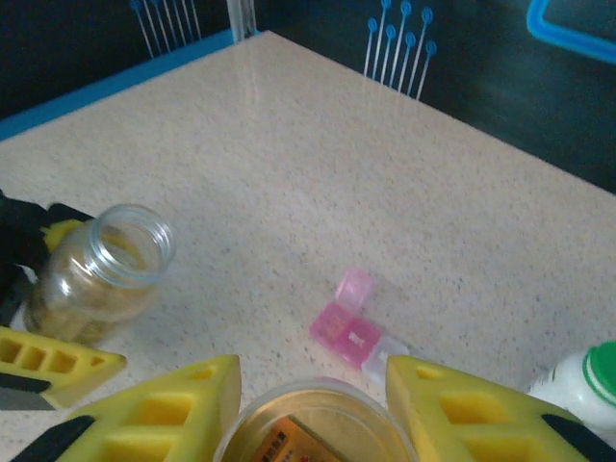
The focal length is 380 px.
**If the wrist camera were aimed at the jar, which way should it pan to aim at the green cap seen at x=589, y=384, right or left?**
right

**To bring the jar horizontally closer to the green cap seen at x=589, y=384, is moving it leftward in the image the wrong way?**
yes

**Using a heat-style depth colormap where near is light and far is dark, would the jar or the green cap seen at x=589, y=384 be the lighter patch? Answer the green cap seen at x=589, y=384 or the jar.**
the jar

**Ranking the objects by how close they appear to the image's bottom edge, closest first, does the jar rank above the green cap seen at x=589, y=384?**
no

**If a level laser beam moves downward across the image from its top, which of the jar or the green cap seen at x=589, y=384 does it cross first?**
the jar

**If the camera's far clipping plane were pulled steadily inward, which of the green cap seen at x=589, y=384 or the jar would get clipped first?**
the green cap

